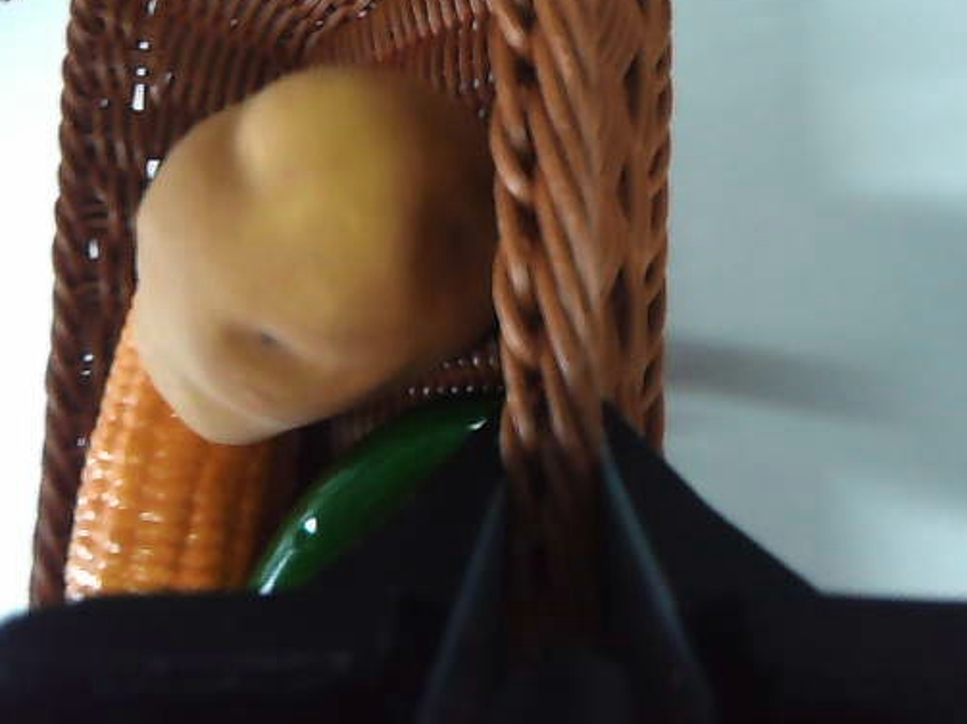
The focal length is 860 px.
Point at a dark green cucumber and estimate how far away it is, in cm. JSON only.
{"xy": [368, 482], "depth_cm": 17.9}
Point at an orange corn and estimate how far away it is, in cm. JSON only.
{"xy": [156, 496], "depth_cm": 18.8}
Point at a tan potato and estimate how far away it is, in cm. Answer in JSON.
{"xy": [310, 254], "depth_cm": 16.3}
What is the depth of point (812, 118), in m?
0.226
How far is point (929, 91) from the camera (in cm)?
21.2
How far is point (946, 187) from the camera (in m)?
0.206
